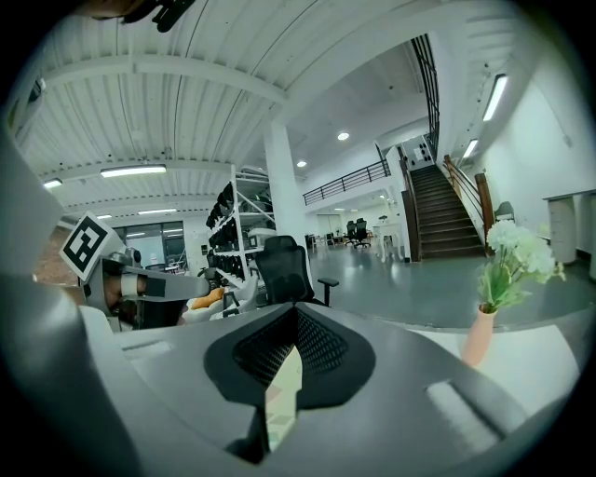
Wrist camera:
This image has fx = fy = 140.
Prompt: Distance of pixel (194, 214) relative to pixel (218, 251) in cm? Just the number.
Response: 315

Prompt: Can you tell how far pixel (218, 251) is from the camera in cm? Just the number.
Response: 252

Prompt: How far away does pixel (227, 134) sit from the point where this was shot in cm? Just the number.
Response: 189

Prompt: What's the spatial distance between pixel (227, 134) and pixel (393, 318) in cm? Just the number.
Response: 324

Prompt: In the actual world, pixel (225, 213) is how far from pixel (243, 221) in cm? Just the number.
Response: 41

